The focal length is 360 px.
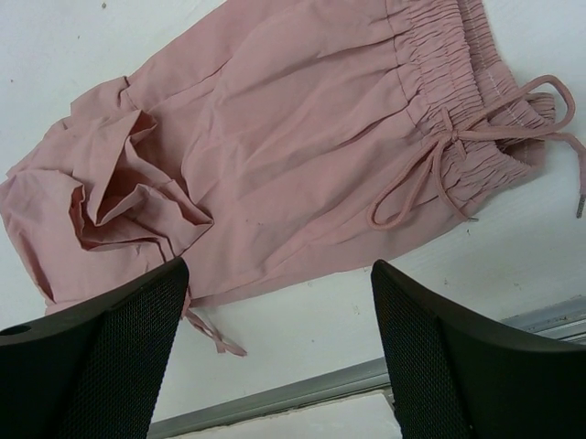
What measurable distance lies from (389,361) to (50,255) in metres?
0.539

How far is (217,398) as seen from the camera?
487 millimetres

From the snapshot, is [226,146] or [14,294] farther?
[14,294]

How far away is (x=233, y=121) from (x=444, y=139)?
166 mm

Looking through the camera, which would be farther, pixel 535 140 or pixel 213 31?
pixel 213 31

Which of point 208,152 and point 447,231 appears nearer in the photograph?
point 447,231

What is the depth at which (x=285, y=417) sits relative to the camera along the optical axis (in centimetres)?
43.5

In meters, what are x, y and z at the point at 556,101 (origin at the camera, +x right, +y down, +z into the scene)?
(0.188, -0.089, 0.253)

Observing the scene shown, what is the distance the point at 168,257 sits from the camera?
1.295 feet

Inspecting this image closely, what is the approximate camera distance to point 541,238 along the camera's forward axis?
27.8 centimetres

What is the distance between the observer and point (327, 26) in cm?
25.7

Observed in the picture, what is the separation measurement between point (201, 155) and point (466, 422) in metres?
0.319

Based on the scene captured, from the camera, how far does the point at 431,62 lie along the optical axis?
9.54 inches

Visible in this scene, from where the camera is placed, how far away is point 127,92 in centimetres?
37.8

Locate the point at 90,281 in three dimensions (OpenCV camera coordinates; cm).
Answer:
(-26.2, 7.2, 45.8)

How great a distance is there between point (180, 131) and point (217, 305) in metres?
0.201

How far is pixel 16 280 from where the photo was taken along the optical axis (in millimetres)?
622
